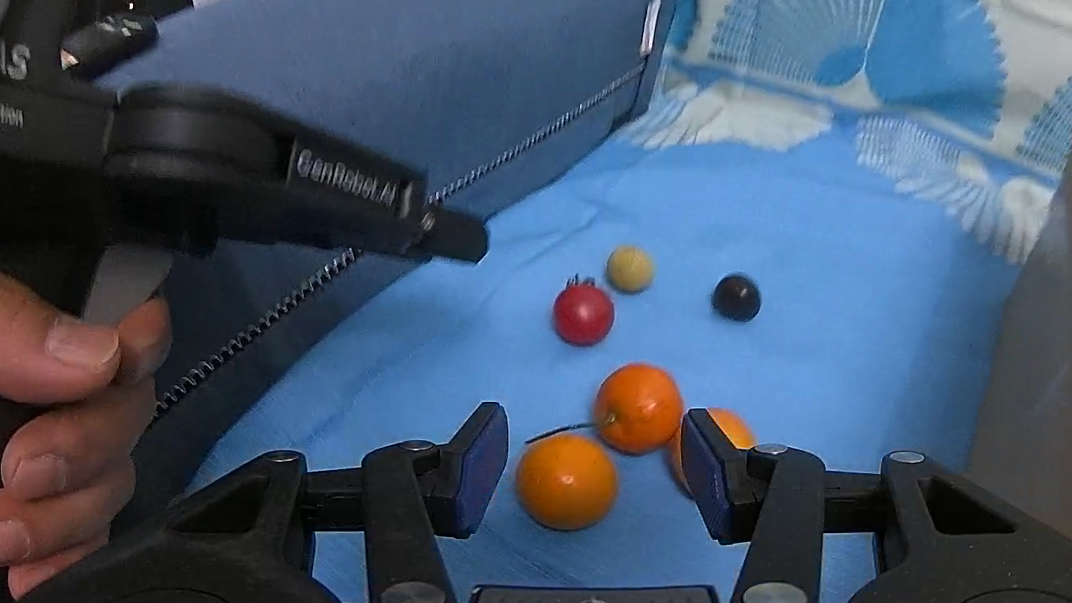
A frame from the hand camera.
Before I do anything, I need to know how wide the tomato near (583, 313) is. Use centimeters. 3.2 centimeters
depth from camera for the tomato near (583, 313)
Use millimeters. 309 millimeters
